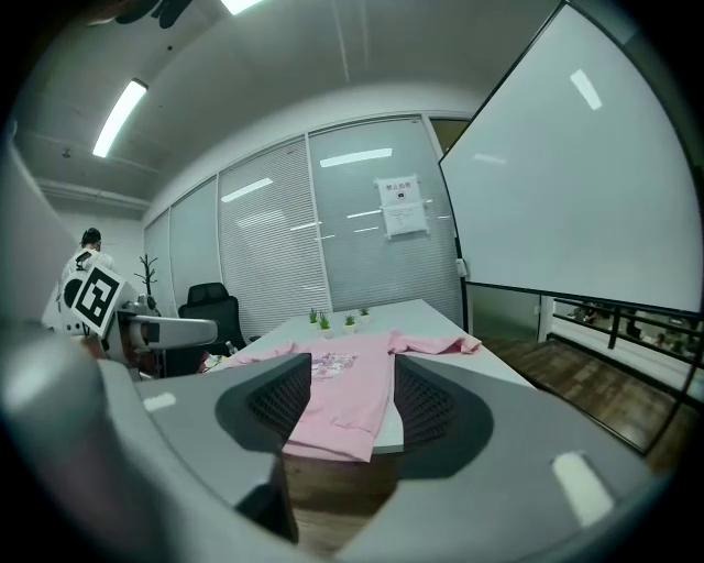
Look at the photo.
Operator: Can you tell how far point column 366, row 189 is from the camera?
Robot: 124 cm
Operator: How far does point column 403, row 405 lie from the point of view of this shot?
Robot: 8 cm
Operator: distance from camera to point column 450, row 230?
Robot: 118 cm
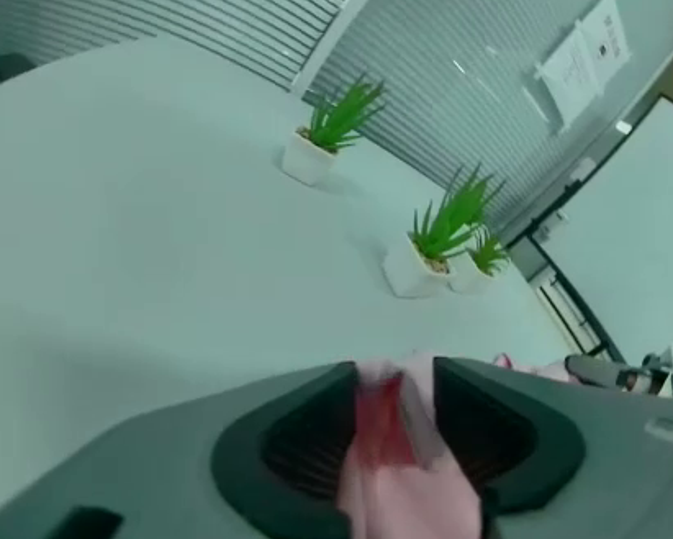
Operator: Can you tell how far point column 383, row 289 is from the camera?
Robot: 22 cm
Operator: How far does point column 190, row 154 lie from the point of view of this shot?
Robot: 19 cm
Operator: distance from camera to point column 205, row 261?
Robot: 14 cm
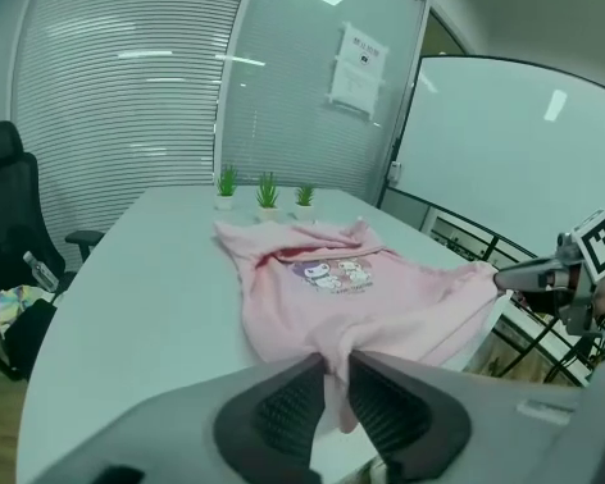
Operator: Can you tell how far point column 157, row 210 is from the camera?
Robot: 54 cm
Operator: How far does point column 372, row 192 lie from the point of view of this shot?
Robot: 140 cm
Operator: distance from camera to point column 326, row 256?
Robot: 41 cm
